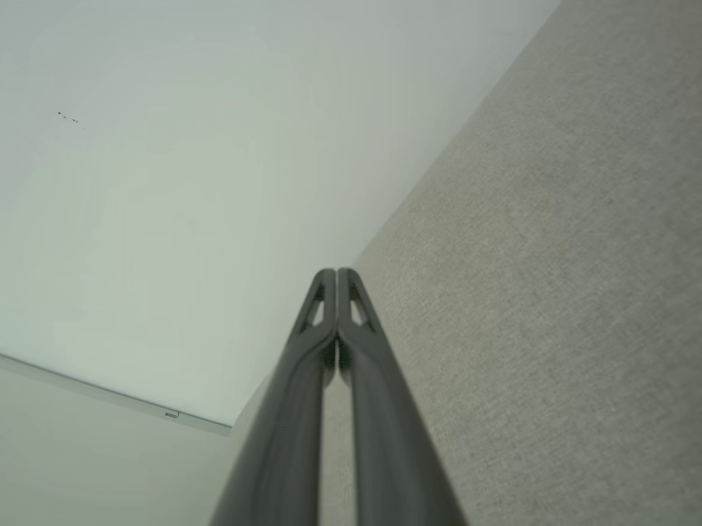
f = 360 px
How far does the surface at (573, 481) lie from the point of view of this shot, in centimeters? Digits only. 15.4
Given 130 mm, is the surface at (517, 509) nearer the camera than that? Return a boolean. False
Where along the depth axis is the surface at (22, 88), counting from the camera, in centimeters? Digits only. 50.0
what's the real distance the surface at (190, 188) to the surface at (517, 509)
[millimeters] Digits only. 631
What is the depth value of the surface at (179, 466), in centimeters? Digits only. 95.6
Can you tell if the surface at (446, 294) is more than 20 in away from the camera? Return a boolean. False
